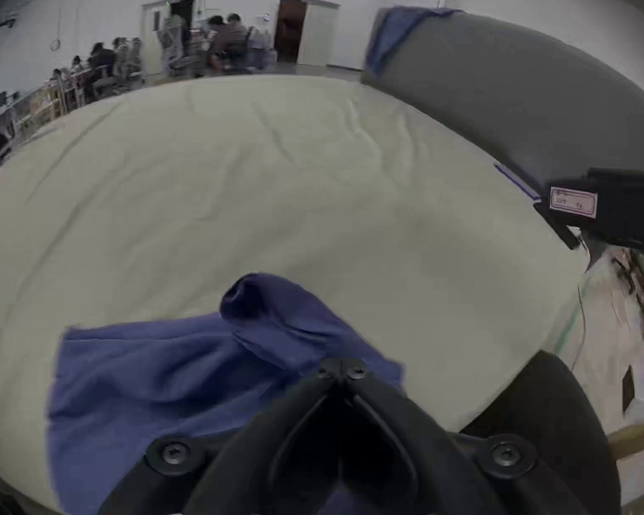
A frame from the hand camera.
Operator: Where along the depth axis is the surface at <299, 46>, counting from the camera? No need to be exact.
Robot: 493 centimeters
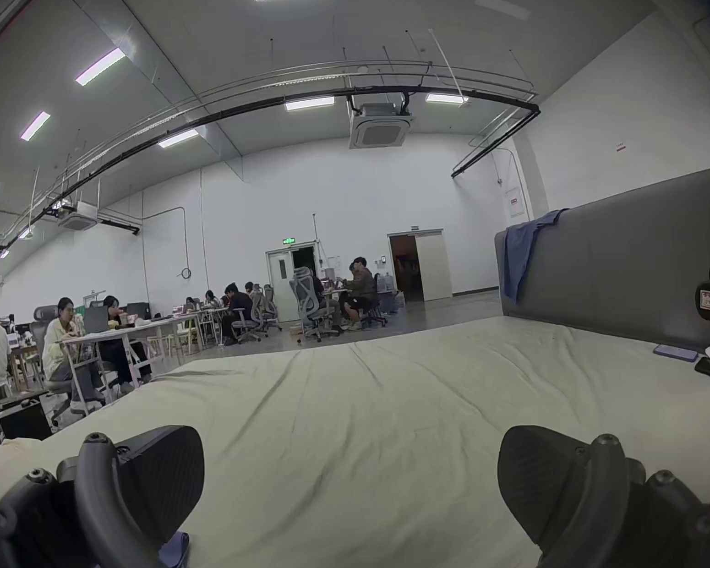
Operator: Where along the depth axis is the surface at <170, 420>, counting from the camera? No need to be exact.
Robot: 57 centimeters
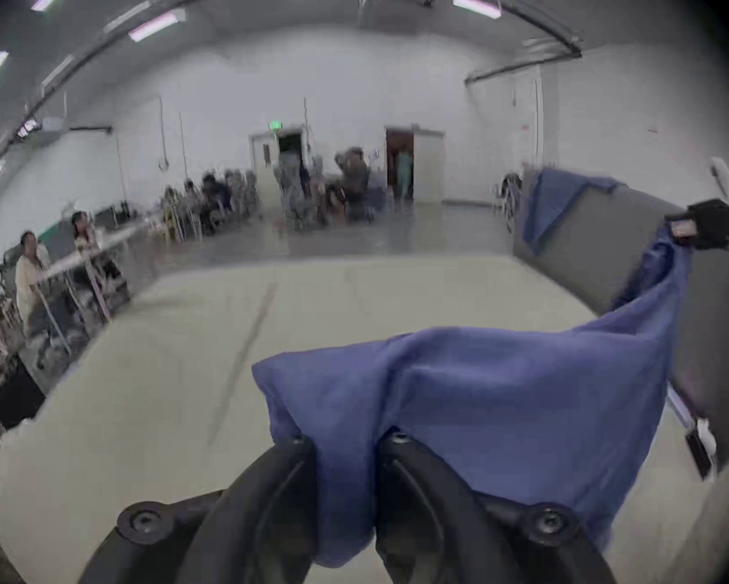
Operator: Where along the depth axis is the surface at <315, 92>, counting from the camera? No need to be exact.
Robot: 512 centimeters
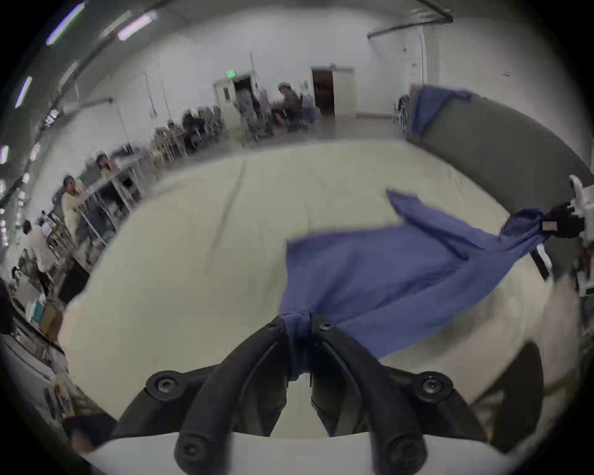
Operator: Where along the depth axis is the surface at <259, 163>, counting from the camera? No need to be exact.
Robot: 90 centimeters
